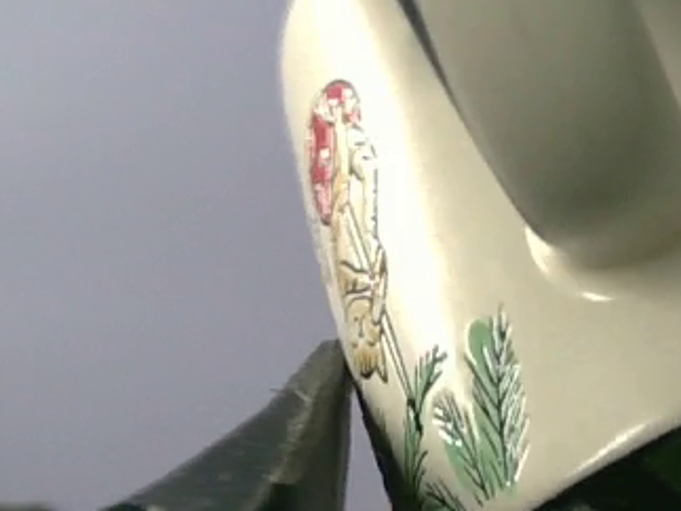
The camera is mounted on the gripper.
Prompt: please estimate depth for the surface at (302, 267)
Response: Around 62.4 cm.

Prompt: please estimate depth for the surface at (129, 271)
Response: Around 63.1 cm.

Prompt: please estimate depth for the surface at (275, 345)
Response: Around 63.8 cm.

